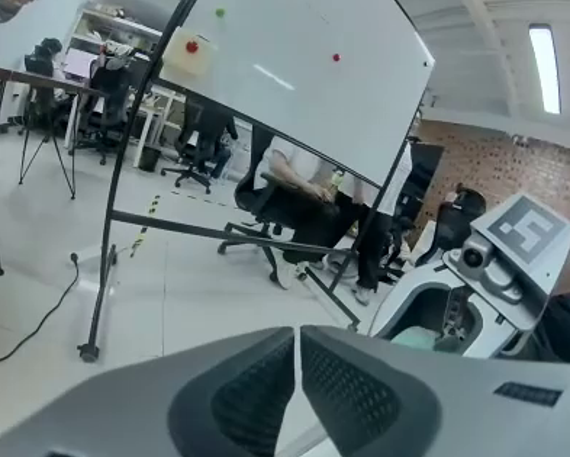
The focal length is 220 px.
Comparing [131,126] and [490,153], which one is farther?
[490,153]

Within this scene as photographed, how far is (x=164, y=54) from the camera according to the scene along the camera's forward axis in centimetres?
42.9

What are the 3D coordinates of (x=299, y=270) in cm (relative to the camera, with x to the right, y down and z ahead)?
(11.2, 33.3, 170.8)

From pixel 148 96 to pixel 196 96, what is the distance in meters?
2.921

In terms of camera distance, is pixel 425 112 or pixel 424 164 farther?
pixel 425 112

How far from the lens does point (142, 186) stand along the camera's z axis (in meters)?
2.097

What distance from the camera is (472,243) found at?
0.154 metres

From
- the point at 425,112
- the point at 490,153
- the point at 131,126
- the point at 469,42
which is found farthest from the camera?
the point at 425,112

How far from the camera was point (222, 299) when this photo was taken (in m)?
1.173

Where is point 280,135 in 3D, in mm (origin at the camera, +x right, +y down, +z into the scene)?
(-20, -359, 801)

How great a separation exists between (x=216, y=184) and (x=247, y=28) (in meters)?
2.959

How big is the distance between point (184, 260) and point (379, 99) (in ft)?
4.747

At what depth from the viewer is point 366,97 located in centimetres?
89.2

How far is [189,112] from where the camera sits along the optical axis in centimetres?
234.2

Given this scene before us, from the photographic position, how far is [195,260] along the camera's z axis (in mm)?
1382

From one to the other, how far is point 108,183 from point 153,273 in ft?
4.417

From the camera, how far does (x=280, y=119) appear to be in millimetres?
767
